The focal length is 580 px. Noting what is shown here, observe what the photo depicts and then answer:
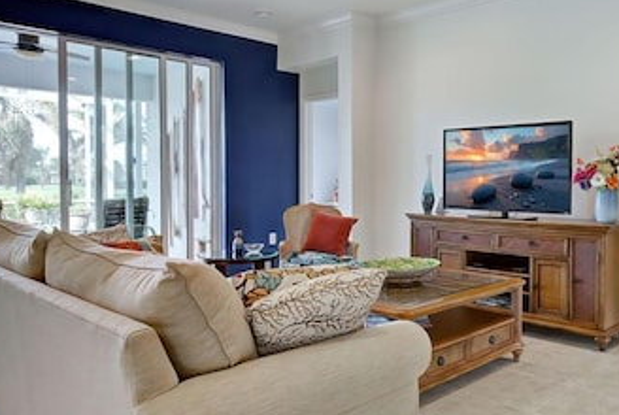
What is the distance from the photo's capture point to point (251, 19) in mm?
6189

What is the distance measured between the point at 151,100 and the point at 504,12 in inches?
133

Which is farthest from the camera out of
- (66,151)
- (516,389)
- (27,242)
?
(66,151)

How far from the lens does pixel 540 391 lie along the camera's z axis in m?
2.90

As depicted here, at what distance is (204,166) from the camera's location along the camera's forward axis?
6.30m

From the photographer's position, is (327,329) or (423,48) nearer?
(327,329)

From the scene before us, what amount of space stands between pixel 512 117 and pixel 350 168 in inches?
69.3

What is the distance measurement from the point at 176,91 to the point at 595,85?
395 cm

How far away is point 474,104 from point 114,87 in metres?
3.27

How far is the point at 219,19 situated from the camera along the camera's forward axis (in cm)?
621

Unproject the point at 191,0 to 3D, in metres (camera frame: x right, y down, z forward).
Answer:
(-1.02, -1.85, 5.63)

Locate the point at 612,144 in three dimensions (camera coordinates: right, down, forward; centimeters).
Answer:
(224, -47, 405)

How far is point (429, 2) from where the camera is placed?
5.33 meters

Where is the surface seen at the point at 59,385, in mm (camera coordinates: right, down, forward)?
(-722, 531, 1821)

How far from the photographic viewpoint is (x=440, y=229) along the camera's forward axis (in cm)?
464

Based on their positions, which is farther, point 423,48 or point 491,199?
point 423,48

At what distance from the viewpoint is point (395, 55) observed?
230 inches

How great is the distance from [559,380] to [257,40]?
4.90 meters

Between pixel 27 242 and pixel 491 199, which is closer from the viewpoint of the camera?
pixel 27 242

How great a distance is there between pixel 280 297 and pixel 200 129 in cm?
482

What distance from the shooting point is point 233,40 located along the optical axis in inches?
254

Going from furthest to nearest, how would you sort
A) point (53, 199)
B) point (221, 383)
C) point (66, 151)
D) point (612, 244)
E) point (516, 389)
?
point (53, 199)
point (66, 151)
point (612, 244)
point (516, 389)
point (221, 383)

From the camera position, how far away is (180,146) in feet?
20.1
